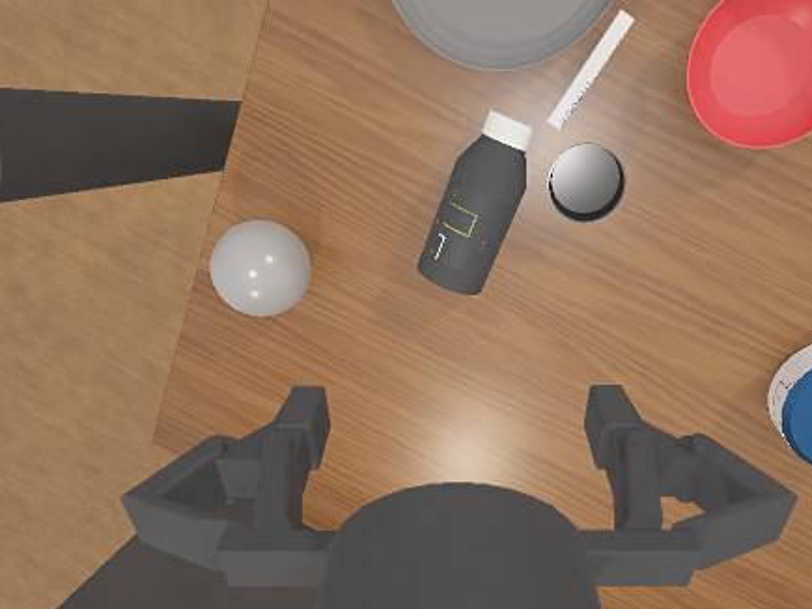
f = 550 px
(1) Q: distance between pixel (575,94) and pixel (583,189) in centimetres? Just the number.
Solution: 6.6
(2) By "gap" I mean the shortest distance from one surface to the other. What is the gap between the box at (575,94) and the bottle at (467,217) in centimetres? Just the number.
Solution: 0.8
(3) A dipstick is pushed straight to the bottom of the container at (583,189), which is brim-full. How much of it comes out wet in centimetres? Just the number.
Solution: 2.7
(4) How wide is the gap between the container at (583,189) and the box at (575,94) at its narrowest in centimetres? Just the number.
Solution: 1.2
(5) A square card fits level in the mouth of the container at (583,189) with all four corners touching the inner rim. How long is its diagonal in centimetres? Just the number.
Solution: 4.3
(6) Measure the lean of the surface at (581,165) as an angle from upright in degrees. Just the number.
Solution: 90
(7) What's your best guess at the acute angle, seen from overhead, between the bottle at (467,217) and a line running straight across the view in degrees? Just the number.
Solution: 70
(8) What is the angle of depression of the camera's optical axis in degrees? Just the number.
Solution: 66
